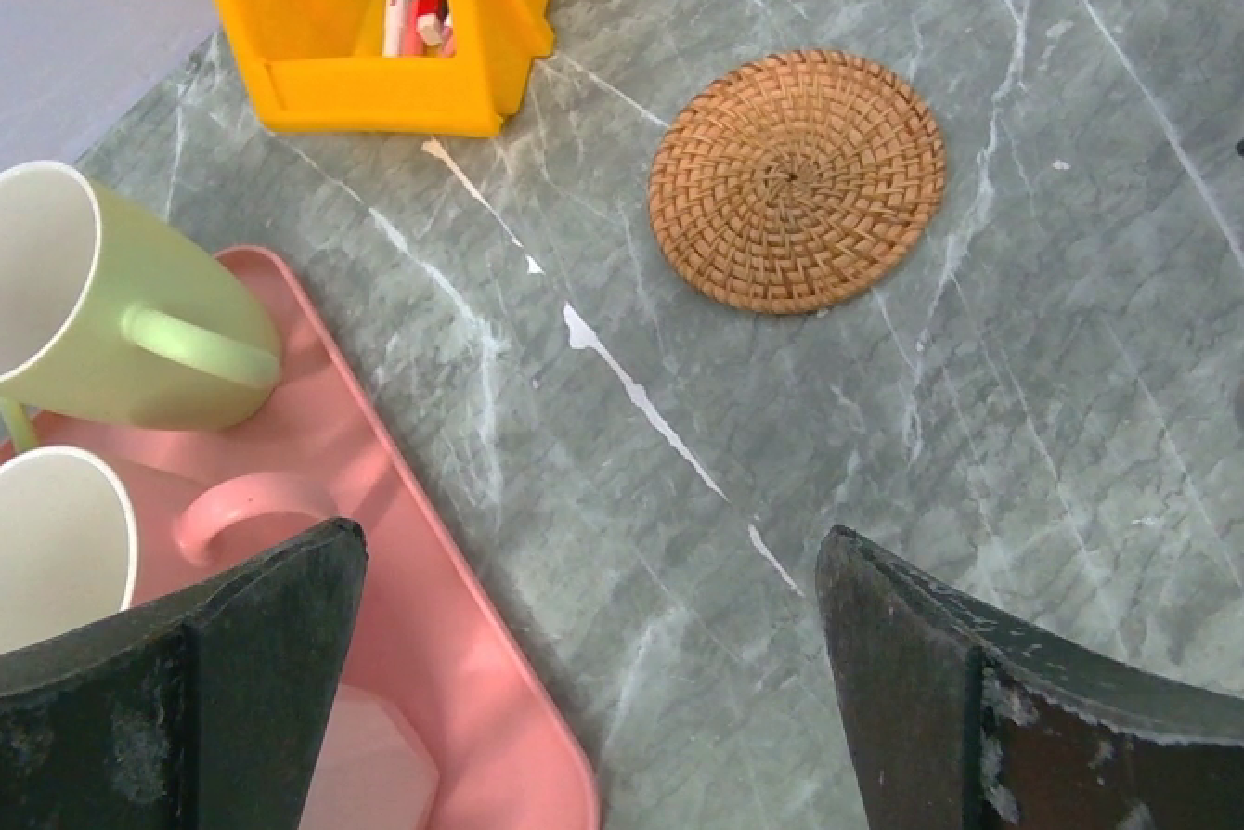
the woven-textured disc at pixel (x=797, y=166) how wide About 10.6 centimeters.
Guess how far the pink tray is from the lens. About 29.2 centimeters.
How far does the woven-textured disc at pixel (x=797, y=166) lie from the point of view of this shot? About 29.5 centimeters.
